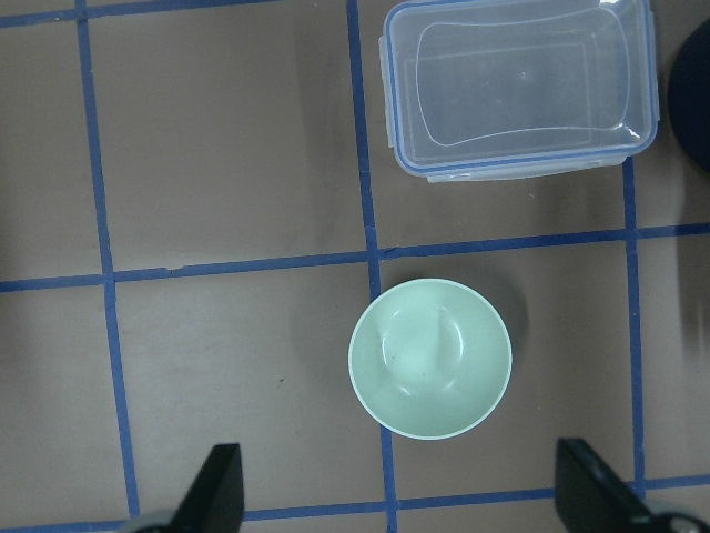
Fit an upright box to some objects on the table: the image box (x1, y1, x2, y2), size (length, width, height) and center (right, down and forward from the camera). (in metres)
1. light green bowl: [348, 279, 511, 440], [0.132, 0.131, 0.051], [0.063, 0.077, 0.454] m

